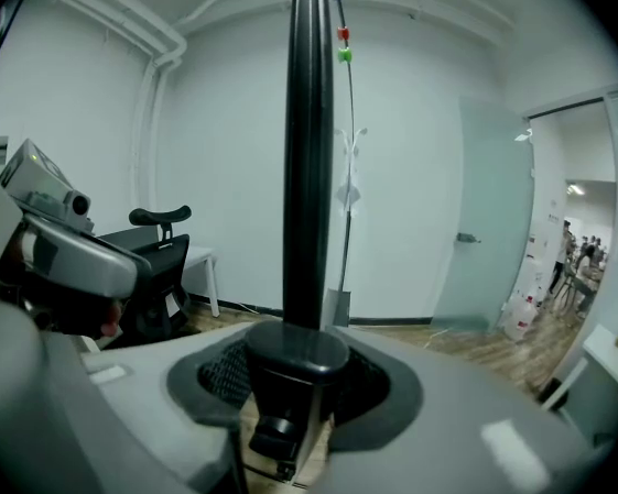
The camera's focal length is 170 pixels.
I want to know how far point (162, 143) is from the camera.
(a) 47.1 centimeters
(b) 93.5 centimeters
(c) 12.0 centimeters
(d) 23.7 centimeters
(b)
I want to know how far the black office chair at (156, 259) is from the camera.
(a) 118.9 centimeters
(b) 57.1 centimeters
(b)
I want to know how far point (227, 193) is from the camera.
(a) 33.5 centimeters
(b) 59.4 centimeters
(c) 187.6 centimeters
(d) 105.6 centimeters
(d)
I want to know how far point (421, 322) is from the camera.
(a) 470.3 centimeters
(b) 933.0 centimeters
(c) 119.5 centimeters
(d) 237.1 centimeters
(c)
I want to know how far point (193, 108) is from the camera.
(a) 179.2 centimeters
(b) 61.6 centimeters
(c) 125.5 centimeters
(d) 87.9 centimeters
(d)
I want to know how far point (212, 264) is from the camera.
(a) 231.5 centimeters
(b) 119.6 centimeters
(b)
